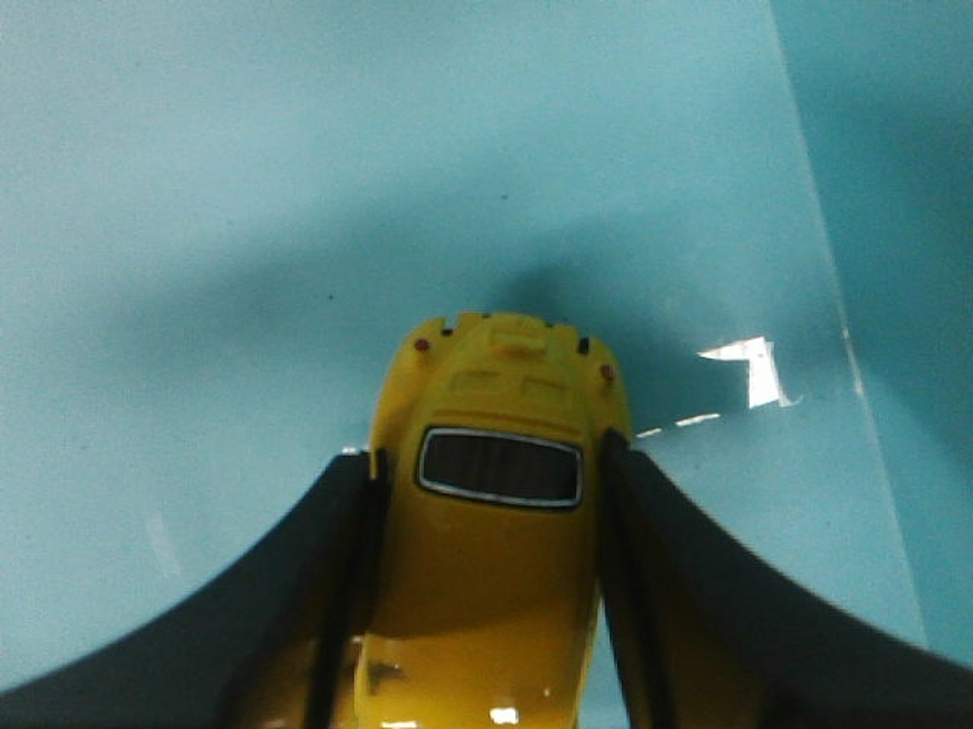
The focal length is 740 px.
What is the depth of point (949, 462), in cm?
14.5
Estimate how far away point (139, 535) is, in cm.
18.3
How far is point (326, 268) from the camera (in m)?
0.171
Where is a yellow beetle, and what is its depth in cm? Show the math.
Pixel: (497, 406)
Endpoints: (388, 517), (595, 532)
Size in pixels = sqrt((595 - 388)**2 + (532 - 517)**2) = 208 px
Actual size ~ 3.2 cm
Depth = focal length * actual size / size in pixels = 740 * 3.2 / 208 = 11.4 cm
